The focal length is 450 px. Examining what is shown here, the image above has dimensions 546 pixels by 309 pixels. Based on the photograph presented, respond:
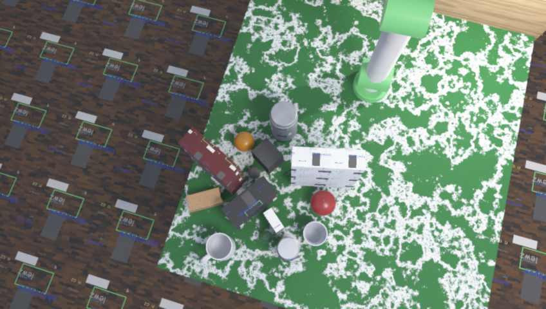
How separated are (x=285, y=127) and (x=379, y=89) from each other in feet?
1.081

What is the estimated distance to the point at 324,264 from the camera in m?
1.367

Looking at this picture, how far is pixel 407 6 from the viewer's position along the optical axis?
957mm

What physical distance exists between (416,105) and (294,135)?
42.0 cm

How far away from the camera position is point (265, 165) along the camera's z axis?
1.366 meters

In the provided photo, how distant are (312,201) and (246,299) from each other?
2.912ft

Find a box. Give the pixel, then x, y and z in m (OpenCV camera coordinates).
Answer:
(326,167), at (0.141, 0.033, 1.171)

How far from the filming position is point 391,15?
967mm

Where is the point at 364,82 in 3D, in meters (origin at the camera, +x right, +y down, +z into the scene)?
(0.286, -0.226, 1.393)

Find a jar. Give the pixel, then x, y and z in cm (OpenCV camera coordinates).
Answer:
[283,120], at (3.1, -10.0, 132.6)

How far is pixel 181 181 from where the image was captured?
86.19 inches

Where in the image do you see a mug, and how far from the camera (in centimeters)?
(219, 248), 138.7 centimeters

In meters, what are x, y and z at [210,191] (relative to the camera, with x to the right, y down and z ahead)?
(-0.195, 0.116, 1.401)

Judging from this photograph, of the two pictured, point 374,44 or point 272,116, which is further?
point 374,44

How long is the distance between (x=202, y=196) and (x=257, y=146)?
23.4 cm

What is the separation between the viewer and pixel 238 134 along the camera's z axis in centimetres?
142.9

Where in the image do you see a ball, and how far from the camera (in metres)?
(266,237), 1.354 metres

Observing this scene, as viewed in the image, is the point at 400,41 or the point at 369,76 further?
the point at 369,76

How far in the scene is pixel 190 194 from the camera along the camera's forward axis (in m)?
1.401

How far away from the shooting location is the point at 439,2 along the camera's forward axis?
59.30 inches

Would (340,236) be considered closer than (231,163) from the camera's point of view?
No
